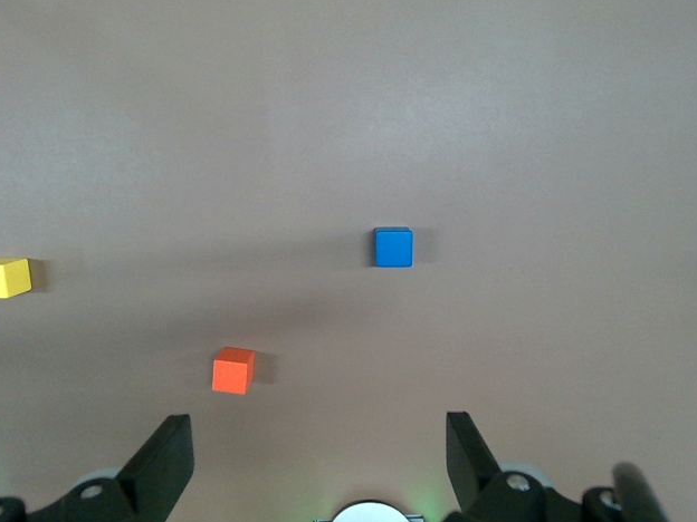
Does this frame include the blue block? Answer: Yes
In this picture, how far from the camera is the point at (x=58, y=450) (m)? Leave out the unit. Answer: 0.716
Say the depth of the point at (x=125, y=335). I need it in m. Leave out the unit. Answer: 0.672
